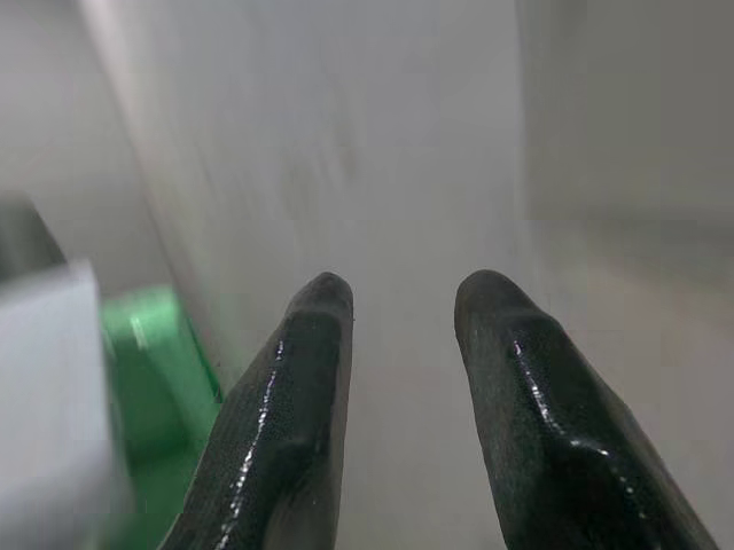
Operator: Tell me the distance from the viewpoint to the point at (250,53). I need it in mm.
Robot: 379 mm
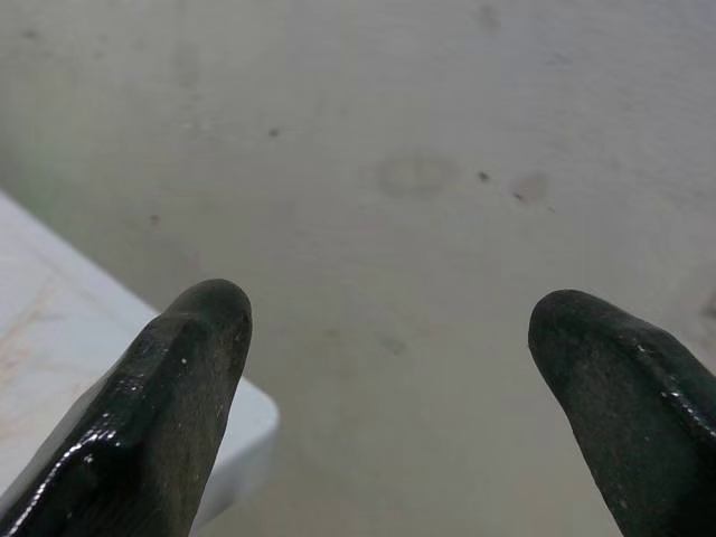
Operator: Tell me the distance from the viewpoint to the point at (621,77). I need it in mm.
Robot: 311 mm
